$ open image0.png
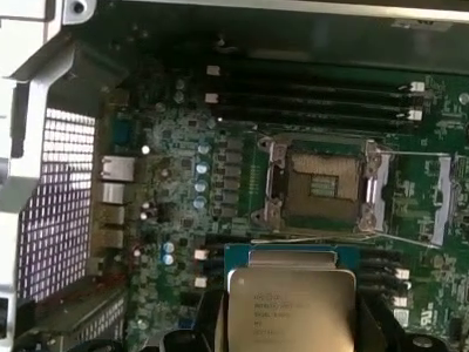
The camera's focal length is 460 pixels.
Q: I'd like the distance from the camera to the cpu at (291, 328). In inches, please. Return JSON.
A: {"answer_in": 5.4}
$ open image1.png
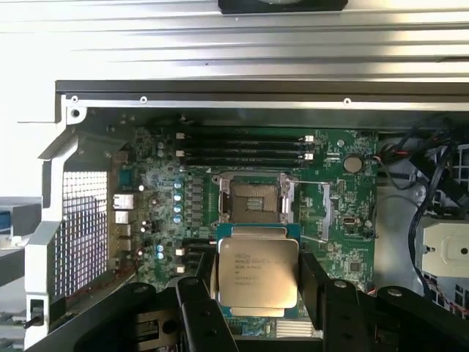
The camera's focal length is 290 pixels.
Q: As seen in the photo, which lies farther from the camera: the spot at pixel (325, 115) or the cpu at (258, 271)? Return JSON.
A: {"answer": "spot at pixel (325, 115)"}
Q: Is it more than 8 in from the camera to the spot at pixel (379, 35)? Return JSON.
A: {"answer": true}
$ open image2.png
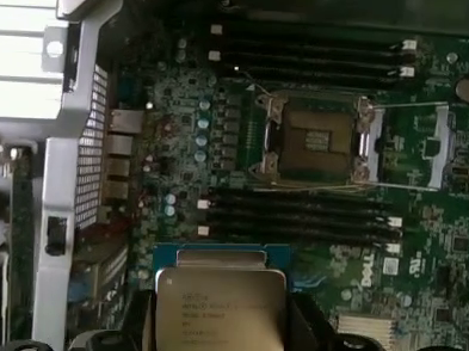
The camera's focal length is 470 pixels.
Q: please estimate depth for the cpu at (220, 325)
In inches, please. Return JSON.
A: {"answer_in": 5.4}
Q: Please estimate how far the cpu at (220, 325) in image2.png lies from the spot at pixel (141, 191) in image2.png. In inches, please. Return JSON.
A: {"answer_in": 9.9}
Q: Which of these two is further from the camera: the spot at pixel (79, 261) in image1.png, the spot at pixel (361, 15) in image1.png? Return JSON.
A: {"answer": "spot at pixel (361, 15) in image1.png"}
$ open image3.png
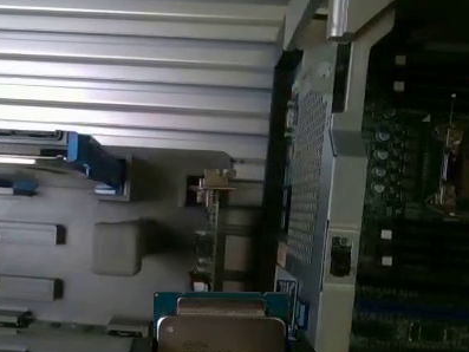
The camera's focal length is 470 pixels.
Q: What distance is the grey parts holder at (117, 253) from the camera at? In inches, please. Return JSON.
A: {"answer_in": 10.0}
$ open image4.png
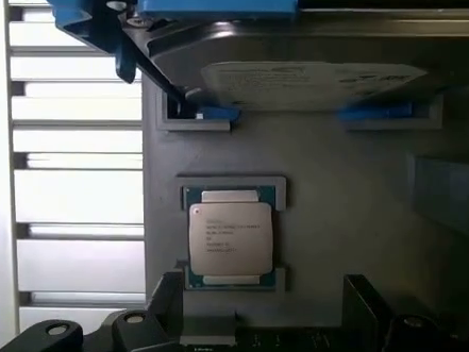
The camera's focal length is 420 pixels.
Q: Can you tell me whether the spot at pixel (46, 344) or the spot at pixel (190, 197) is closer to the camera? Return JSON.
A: {"answer": "spot at pixel (46, 344)"}
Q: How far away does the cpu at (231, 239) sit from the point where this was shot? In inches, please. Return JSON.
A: {"answer_in": 8.4}
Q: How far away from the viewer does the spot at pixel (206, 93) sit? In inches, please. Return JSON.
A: {"answer_in": 6.0}
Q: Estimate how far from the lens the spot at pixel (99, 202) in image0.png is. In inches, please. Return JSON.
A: {"answer_in": 13.3}
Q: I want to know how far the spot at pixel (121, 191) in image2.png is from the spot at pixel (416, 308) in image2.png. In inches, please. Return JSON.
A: {"answer_in": 10.0}
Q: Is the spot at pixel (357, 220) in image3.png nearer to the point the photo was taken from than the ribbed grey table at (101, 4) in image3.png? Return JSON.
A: {"answer": true}
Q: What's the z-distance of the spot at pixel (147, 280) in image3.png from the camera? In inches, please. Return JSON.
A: {"answer_in": 15.2}
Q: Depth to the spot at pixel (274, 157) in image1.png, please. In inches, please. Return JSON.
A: {"answer_in": 13.5}
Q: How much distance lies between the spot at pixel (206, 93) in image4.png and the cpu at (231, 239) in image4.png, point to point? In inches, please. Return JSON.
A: {"answer_in": 3.5}
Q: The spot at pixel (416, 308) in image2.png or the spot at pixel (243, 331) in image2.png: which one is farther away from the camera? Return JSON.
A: {"answer": "spot at pixel (416, 308) in image2.png"}
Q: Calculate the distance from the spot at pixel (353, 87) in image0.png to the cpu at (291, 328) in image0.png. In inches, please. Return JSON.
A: {"answer_in": 9.7}
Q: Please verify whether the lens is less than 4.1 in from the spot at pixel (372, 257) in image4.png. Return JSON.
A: {"answer": false}
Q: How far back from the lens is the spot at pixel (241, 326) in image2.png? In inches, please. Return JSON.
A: {"answer_in": 5.4}
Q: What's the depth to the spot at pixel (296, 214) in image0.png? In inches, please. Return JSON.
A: {"answer_in": 13.8}
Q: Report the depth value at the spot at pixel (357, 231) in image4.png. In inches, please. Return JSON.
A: {"answer_in": 8.9}
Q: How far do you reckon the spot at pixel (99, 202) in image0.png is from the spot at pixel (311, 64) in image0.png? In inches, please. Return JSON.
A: {"answer_in": 7.4}
